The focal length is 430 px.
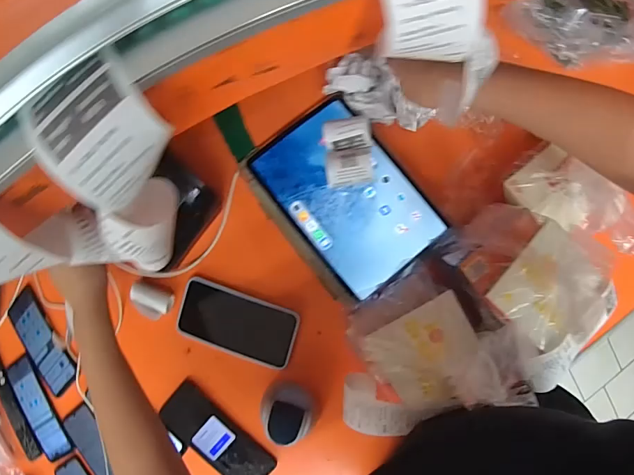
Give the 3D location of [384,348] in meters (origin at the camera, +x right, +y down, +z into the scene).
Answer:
(0.068, 0.115, 0.432)

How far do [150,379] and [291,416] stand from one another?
20.7 centimetres

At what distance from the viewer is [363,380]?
18.29 inches

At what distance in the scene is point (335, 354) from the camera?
1.791 feet

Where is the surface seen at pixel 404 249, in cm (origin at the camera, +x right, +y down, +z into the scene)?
(11.3, 1.6, 54.7)

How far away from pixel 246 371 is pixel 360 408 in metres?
0.18

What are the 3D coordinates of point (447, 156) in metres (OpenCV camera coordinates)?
(0.180, -0.115, 0.572)

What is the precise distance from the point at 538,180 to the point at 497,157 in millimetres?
71

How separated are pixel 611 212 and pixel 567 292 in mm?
223

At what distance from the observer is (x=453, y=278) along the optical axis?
450 mm

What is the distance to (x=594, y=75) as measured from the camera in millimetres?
570

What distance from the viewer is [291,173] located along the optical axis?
1.871 feet

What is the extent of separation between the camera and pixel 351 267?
0.55 m

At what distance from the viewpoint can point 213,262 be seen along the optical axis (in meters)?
0.56

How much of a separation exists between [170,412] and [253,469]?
133 mm

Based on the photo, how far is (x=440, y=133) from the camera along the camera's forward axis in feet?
1.89

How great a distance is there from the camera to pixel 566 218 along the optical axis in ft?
1.60
